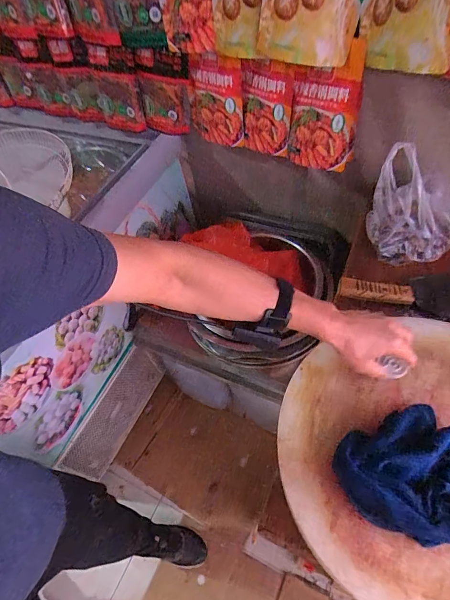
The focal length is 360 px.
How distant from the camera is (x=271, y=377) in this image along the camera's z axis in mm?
958

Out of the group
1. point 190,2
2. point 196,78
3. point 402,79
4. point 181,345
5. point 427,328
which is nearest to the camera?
point 427,328

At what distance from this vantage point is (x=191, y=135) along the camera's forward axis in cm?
105.5

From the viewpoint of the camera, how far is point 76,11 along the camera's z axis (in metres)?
0.89

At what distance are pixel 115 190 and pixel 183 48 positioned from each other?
0.57m

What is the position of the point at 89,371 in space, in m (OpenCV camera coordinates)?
(-0.386, 0.203, 1.033)

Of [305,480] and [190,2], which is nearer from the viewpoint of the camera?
[305,480]

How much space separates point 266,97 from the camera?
2.815ft

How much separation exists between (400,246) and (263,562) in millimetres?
986

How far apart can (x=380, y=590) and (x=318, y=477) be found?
0.437ft

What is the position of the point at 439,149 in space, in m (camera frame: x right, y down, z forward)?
(0.477, -0.335, 0.808)

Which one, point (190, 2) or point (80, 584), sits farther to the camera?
point (80, 584)

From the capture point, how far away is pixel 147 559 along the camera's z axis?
1111 millimetres

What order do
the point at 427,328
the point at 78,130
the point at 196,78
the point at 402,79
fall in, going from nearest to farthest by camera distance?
the point at 427,328 < the point at 402,79 < the point at 196,78 < the point at 78,130

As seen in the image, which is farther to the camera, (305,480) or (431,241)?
(431,241)

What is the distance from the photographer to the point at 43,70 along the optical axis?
1076 millimetres

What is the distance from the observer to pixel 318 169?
900 millimetres

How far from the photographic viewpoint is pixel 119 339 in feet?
3.67

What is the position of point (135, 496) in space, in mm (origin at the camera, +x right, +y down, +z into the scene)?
(-302, 666, 1233)

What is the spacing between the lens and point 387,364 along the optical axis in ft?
1.82

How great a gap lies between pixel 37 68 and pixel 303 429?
123.0 centimetres

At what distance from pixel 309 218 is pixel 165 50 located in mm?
561

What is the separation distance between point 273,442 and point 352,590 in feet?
2.81
